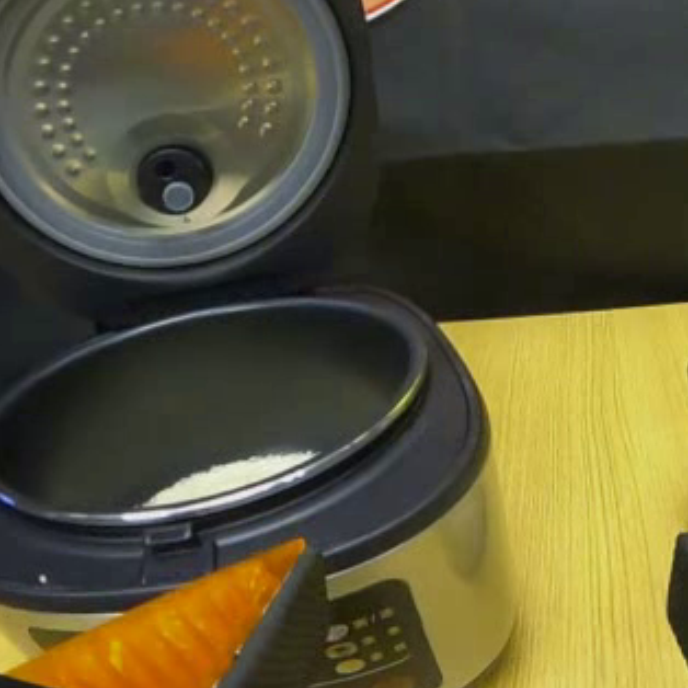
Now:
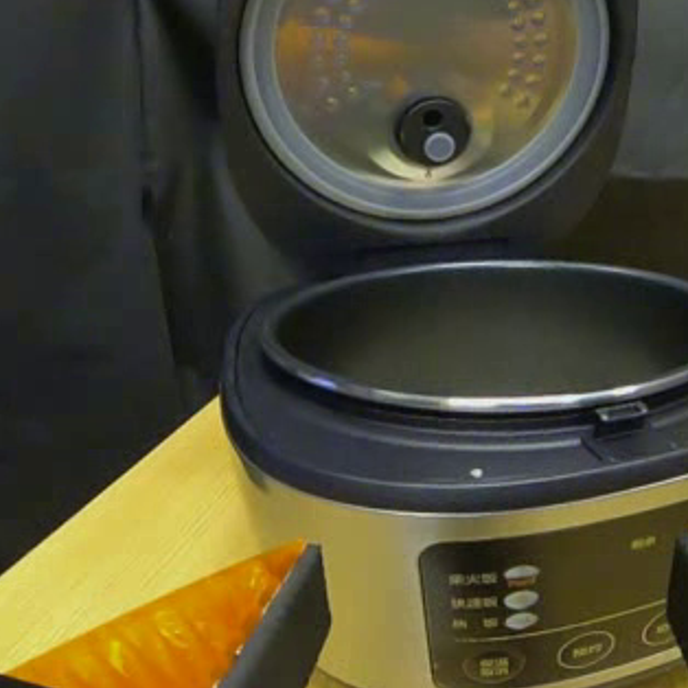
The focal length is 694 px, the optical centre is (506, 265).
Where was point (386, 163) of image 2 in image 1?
[140, 213]
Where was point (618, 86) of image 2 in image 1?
[367, 100]
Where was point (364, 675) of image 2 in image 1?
out of view
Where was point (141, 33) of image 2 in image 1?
hidden
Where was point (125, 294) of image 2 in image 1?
[57, 312]
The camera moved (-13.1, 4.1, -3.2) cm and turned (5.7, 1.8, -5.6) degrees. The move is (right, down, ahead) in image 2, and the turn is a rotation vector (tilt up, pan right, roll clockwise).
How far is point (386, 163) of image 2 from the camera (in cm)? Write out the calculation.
Same point in image 1: (140, 213)
Lens distortion: too large to triangulate
Depth ≈ 34.5 cm
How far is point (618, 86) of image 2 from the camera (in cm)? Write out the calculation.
Same point in image 1: (367, 100)
Lens distortion: too large to triangulate
Depth ≈ 36.0 cm
